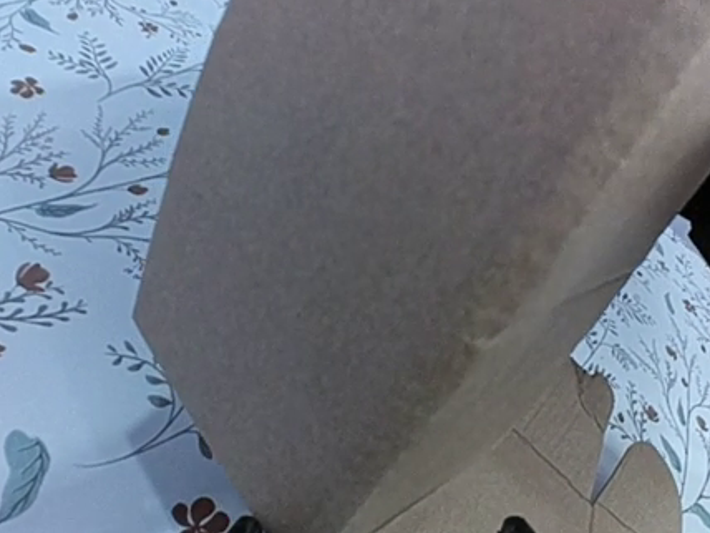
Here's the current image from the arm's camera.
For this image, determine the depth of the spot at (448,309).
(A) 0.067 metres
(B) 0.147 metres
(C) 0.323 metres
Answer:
A
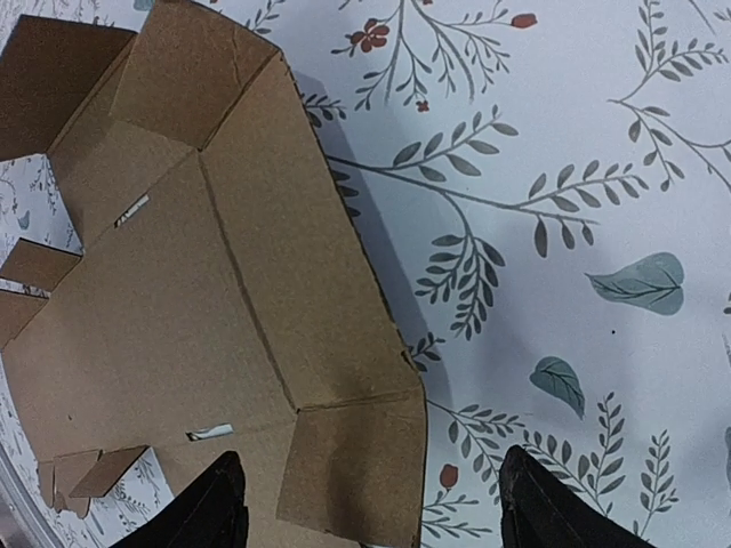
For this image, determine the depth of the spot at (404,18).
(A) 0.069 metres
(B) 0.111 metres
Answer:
B
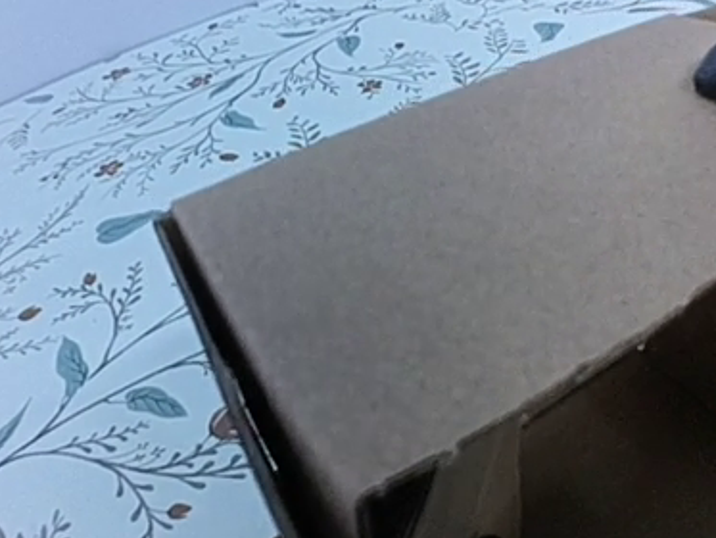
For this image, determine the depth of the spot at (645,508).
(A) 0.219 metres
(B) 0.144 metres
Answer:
B
